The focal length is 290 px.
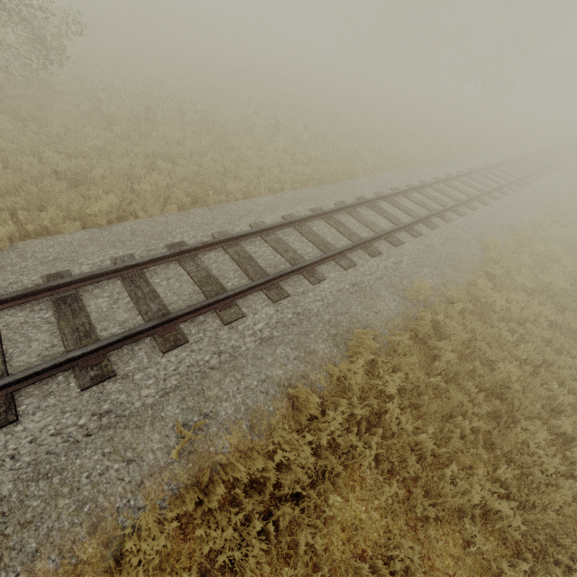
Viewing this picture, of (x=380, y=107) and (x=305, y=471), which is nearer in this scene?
(x=305, y=471)

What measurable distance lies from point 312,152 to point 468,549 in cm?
1292

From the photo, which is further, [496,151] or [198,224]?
[496,151]

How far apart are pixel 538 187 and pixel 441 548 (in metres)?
18.4

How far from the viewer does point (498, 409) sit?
18.2ft

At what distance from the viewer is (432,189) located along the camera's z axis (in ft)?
39.1

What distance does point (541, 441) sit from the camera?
16.2 feet

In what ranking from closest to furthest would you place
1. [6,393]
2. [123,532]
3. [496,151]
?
1. [123,532]
2. [6,393]
3. [496,151]

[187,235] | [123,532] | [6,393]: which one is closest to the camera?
[123,532]

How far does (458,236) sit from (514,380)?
5.43 m

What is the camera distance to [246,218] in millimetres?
7758

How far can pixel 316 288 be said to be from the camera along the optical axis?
6230 mm

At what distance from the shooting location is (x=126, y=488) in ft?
11.1

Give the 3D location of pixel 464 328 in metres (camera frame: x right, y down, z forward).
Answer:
(4.35, 0.99, 7.12)

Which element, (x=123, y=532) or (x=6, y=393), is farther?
(x=6, y=393)

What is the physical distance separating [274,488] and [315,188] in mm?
8884

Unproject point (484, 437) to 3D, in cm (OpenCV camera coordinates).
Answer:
(358, 272, 526)

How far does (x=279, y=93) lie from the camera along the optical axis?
1938cm

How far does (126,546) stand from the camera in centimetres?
293

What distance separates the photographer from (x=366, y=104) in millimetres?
23891

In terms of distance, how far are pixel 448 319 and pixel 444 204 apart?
6.07 meters
